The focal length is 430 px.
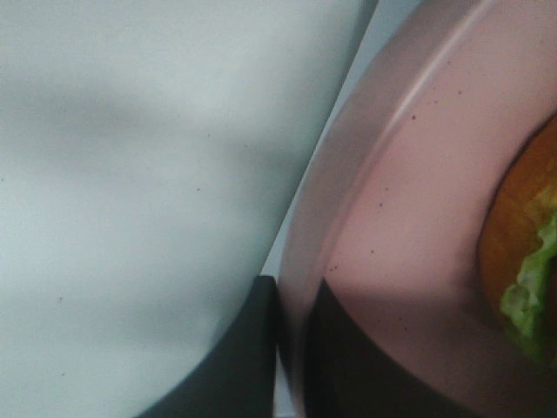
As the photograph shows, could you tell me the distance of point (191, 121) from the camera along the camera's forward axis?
0.588ft

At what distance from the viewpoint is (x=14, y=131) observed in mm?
155

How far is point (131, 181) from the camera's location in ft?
0.59

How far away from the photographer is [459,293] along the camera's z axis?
15.0cm

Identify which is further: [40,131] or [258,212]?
[258,212]

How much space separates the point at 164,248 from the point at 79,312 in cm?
4.5

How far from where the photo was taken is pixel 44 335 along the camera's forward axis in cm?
19.2

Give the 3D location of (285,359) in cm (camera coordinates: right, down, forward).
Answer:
(0.1, 3.6, 9.4)

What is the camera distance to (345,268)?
4.96 inches

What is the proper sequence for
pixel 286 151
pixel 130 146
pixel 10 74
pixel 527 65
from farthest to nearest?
pixel 286 151, pixel 130 146, pixel 10 74, pixel 527 65

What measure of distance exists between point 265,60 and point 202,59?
27 millimetres

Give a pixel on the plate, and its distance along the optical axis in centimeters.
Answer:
(409, 219), 13.1 centimeters

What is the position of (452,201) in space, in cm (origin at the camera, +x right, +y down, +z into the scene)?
(5.4, 0.2, 13.6)

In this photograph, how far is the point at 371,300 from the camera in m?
0.14

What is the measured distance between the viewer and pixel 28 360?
0.635ft

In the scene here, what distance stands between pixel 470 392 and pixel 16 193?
0.18 m

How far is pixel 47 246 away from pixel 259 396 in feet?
0.47

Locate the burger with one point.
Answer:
[522, 252]

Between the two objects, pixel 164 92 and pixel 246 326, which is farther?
pixel 164 92
